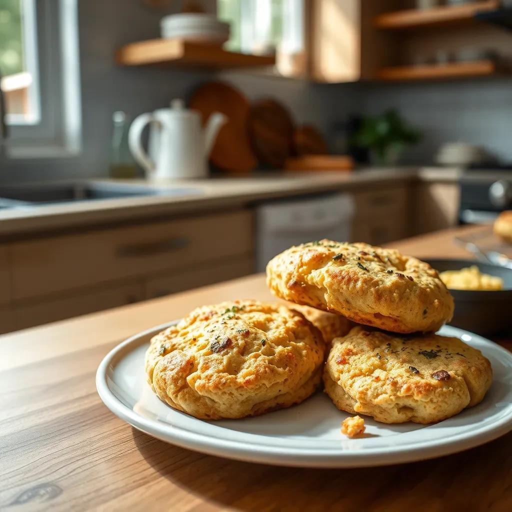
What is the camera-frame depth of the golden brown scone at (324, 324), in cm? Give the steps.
Edges: (289, 304), (331, 344)
Physical span across the view ~ 5.8 cm
Span in pixels = sqrt((331 - 289)**2 + (344 - 304)**2) = 58 px
Focal length ~ 630 px
Distance from the camera = focal length * physical span / span in pixels = 630 * 5.8 / 58 = 63.0 cm
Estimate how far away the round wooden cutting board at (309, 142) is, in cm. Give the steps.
Edges: (294, 142), (326, 142)
Physical span across the view ~ 18.6 cm
Span in pixels = 326 - 294 = 32 px
Distance from the camera = focal length * physical span / span in pixels = 630 * 18.6 / 32 = 366.2 cm
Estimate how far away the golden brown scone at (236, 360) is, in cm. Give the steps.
Edges: (147, 380), (325, 343)
Physical span across the view ~ 15.2 cm
Span in pixels = sqrt((325 - 147)**2 + (380 - 343)**2) = 182 px
Distance from the camera = focal length * physical span / span in pixels = 630 * 15.2 / 182 = 52.6 cm
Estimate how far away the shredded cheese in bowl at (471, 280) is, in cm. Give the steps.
Edges: (440, 278), (501, 278)
Physical span across the view ~ 8.3 cm
Span in pixels = 501 - 440 = 61 px
Distance from the camera = focal length * physical span / span in pixels = 630 * 8.3 / 61 = 85.7 cm
